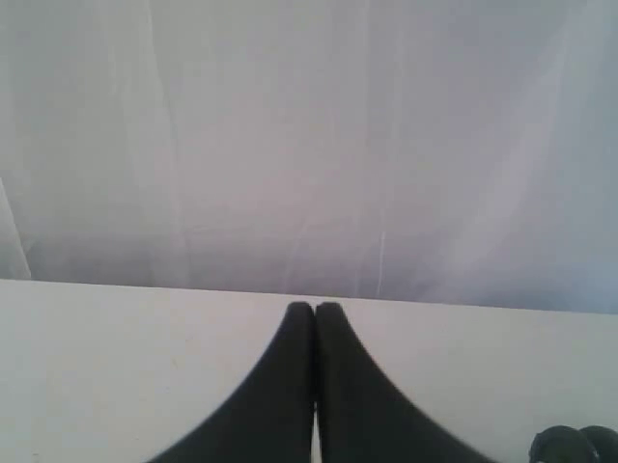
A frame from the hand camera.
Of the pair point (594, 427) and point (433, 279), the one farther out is point (433, 279).
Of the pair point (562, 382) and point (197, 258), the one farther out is point (197, 258).
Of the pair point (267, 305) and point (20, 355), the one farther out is point (267, 305).
